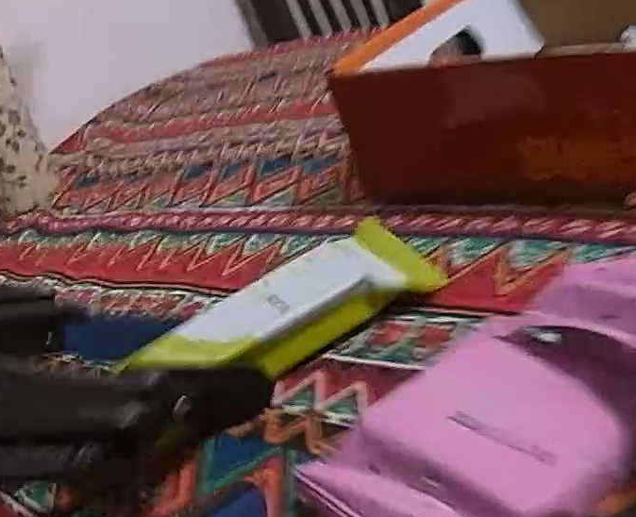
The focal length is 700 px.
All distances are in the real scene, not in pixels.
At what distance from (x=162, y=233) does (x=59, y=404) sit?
23.9cm

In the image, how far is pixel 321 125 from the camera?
1.598 feet

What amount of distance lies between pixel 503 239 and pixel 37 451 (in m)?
0.20

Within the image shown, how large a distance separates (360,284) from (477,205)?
0.09 m

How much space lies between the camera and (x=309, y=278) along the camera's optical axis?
0.26 meters

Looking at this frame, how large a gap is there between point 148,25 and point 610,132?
0.71 meters

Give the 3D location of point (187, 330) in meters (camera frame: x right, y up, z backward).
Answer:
(-0.048, -0.025, -0.253)

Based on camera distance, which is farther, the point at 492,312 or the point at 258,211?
the point at 258,211

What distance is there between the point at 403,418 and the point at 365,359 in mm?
63

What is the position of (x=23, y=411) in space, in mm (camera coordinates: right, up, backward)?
(-81, -38, -174)

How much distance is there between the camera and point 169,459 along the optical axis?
235 millimetres

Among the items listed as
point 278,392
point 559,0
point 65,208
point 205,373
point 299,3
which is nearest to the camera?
point 205,373

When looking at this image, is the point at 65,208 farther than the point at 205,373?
Yes

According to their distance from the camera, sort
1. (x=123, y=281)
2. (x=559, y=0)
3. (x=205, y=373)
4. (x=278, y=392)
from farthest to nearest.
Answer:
(x=559, y=0) > (x=123, y=281) > (x=278, y=392) > (x=205, y=373)

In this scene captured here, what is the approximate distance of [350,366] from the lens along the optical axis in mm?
245

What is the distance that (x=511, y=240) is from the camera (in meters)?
0.28

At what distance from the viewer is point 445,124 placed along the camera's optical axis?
0.981 ft

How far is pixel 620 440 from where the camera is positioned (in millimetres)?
156

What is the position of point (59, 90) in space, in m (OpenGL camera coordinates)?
(-0.302, 0.194, -0.754)

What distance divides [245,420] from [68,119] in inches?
24.91

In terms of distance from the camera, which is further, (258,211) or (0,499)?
(258,211)

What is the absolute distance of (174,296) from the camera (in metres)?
0.34

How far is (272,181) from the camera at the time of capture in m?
0.42
